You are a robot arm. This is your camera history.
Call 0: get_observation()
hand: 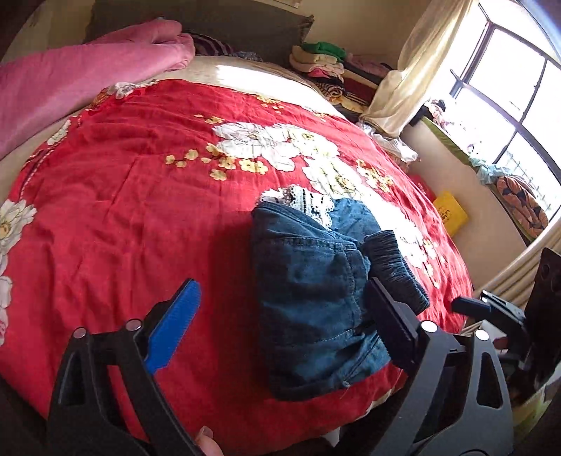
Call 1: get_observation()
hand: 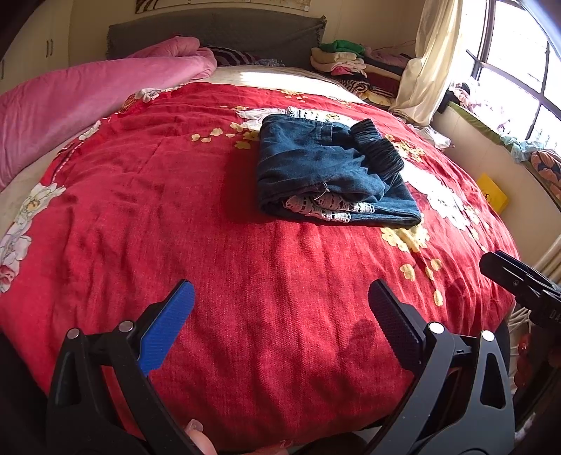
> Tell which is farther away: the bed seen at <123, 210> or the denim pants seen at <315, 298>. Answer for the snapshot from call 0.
As for the bed seen at <123, 210> and the denim pants seen at <315, 298>, the farther away is the bed.
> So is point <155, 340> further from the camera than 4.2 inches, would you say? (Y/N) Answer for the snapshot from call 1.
N
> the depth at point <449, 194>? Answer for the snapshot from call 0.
The scene depth at point <449, 194> is 47.0 inches.
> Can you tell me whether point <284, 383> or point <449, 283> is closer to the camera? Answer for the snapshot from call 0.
Between point <284, 383> and point <449, 283>, the one closer to the camera is point <284, 383>.
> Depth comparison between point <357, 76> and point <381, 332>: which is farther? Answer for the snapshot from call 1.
Between point <381, 332> and point <357, 76>, the one that lies farther from the camera is point <357, 76>.
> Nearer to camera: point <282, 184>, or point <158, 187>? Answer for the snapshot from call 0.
Between point <282, 184> and point <158, 187>, the lens is nearest to point <158, 187>.
